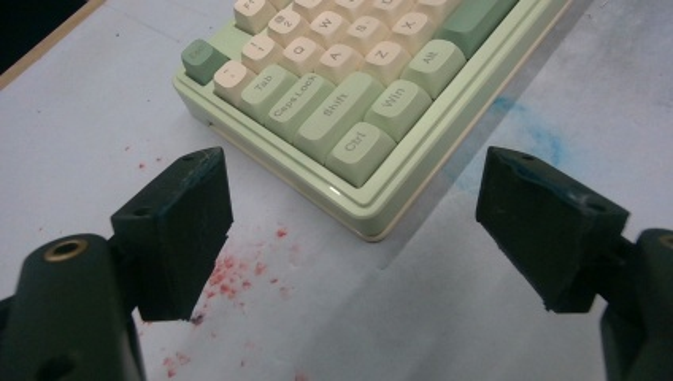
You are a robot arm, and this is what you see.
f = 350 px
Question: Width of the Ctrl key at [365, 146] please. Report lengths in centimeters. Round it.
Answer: 2

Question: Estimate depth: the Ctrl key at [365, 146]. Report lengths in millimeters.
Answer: 125

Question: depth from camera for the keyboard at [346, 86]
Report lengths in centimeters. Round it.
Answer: 14

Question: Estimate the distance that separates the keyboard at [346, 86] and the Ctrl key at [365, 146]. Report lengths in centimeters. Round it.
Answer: 3

